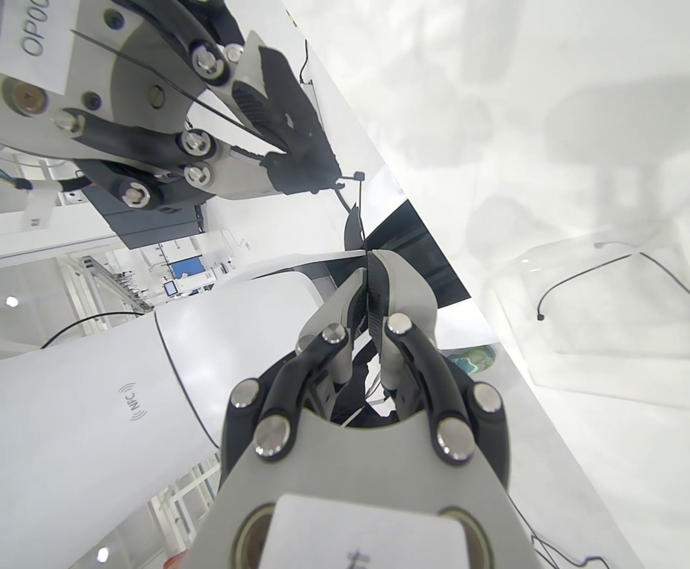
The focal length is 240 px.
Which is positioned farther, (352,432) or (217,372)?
(217,372)

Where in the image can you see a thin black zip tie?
[357, 177]

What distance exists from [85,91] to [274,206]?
2.263 meters

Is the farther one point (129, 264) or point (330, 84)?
point (129, 264)

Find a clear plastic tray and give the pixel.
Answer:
(571, 372)

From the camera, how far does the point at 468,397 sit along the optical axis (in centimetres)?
6.9

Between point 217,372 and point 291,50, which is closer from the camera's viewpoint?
point 217,372

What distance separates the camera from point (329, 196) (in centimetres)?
150.7

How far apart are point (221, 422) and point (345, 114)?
129.1 centimetres

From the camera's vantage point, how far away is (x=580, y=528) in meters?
0.979

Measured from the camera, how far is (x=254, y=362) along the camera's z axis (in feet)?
1.046

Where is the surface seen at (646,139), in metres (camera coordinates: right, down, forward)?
(0.155, -0.070, 0.133)

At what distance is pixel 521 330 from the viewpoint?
0.728ft

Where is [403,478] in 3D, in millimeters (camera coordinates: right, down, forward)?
(8, 47, 54)

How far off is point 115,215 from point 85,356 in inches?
182.90

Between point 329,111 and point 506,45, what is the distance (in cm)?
131.7

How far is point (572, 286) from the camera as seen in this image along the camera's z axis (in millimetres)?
181

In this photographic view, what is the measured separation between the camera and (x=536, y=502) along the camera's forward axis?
111.1 centimetres

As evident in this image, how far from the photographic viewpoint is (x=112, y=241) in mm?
4055
